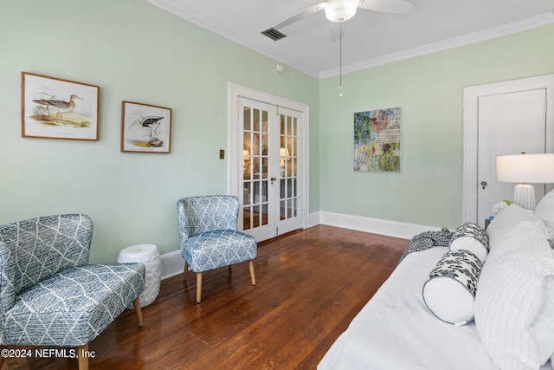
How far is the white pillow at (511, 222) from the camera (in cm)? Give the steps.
Edge pixels: (486, 232), (543, 223)
True span ≈ 33.4 cm
Apparent span = √((543 − 486)² + (232 − 223)²) = 58 px
Focal length ≈ 260 px
Distance from the camera = focal length × true span / apparent span = 260 × 33.4 / 58 = 149.7 cm
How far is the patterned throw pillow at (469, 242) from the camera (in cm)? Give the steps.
Edge pixels: (451, 236), (488, 250)
True span ≈ 22.2 cm
Apparent span = √((488 − 451)² + (250 − 236)²) = 40 px
Distance from the camera = focal length × true span / apparent span = 260 × 22.2 / 40 = 144.3 cm
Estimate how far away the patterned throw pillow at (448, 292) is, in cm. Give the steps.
Edge pixels: (458, 249), (457, 326)
True span ≈ 30.2 cm
Apparent span = √((458 − 457)² + (326 − 249)²) = 77 px
Distance from the camera = focal length × true span / apparent span = 260 × 30.2 / 77 = 102.0 cm
